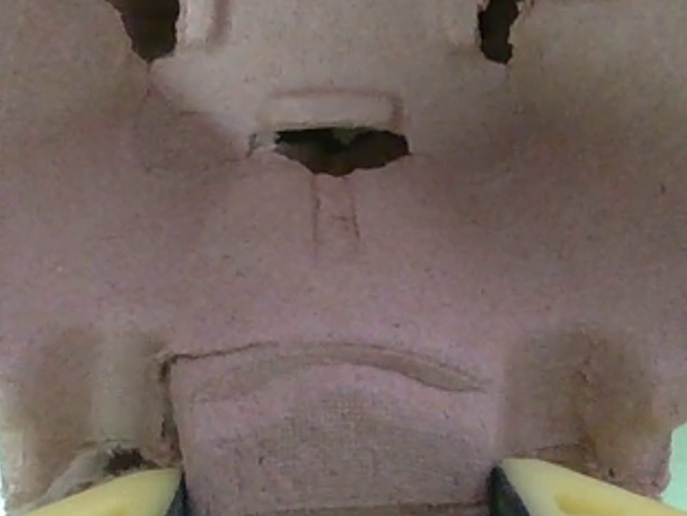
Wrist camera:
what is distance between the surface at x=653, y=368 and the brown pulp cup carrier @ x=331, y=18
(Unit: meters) 0.060 m
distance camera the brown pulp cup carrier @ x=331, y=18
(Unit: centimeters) 11.4 cm
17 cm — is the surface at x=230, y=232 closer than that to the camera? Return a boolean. True
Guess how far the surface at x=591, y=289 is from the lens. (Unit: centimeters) 9.6 cm
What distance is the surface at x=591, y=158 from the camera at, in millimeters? 104 mm
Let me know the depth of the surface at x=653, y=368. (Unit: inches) 3.6 in
